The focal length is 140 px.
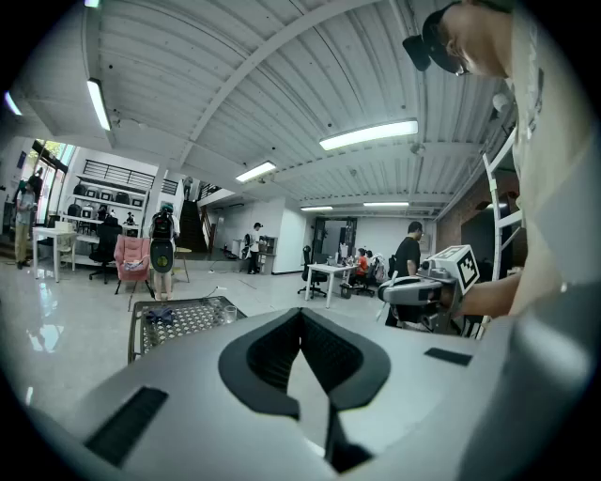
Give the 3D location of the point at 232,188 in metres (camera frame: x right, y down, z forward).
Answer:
(-2.135, -1.670, 4.104)

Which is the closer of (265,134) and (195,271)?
(265,134)

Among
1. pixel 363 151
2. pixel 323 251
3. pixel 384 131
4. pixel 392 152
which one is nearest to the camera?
pixel 384 131

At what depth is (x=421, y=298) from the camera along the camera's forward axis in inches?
6.75

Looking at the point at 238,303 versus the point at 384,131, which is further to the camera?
the point at 238,303

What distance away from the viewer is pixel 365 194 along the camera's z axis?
3.91 m

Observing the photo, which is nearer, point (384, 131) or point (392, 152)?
point (384, 131)

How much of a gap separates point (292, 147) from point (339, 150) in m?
0.85

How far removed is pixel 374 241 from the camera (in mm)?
4862

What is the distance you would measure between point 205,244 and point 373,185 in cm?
702.4

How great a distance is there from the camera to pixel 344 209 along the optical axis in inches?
187.47

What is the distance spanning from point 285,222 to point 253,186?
160.8 centimetres

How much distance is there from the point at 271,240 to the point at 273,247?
0.791 feet

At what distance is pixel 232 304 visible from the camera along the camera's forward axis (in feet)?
3.00

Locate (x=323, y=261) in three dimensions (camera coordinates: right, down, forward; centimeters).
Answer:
(56.7, 49.7, 333.1)

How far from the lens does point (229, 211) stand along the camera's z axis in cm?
586.5

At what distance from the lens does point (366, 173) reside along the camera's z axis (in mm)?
2816

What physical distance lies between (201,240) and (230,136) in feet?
17.70

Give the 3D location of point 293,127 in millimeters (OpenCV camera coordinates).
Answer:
(-96, -1739, 1825)

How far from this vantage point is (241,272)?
14.038 ft

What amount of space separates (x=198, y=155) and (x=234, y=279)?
3224mm

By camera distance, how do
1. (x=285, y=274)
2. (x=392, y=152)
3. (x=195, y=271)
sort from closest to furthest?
(x=392, y=152) → (x=195, y=271) → (x=285, y=274)

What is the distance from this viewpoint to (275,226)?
4836mm
